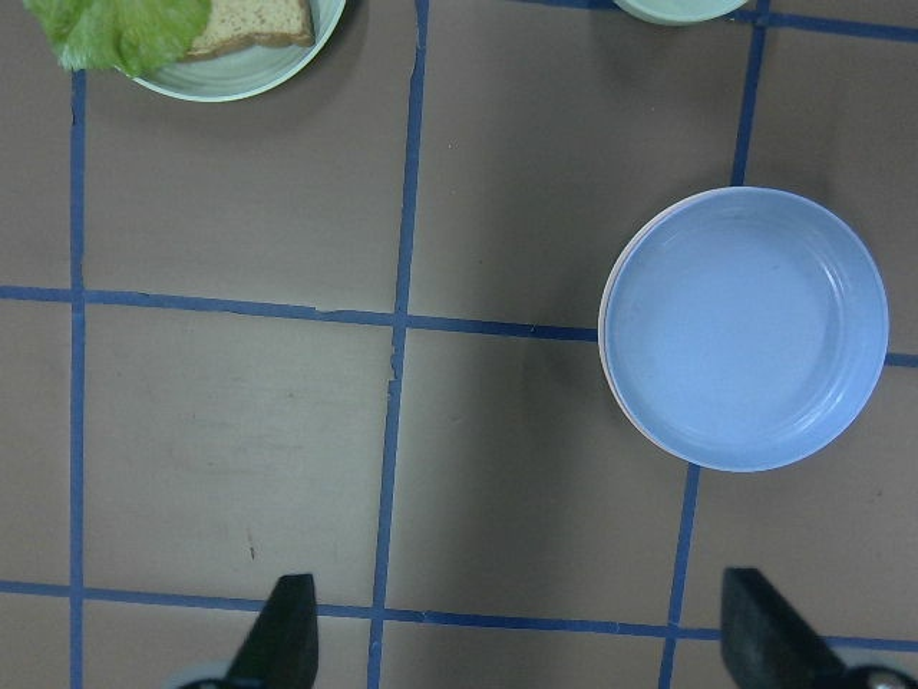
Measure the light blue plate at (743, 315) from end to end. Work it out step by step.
True size ≈ 20.9 cm
Endpoints: (599, 317), (887, 341)
Size in pixels = sqrt((887 - 599)^2 + (341 - 317)^2) = 289 px
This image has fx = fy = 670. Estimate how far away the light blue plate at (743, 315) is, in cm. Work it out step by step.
Distance from the camera = focal length * true size / size in pixels = 670 * 20.9 / 289 = 48.5 cm
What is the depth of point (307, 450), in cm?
51.8
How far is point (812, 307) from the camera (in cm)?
50.7
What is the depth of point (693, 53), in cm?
48.4
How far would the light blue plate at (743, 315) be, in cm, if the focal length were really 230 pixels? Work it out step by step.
Distance from the camera = focal length * true size / size in pixels = 230 * 20.9 / 289 = 16.6 cm
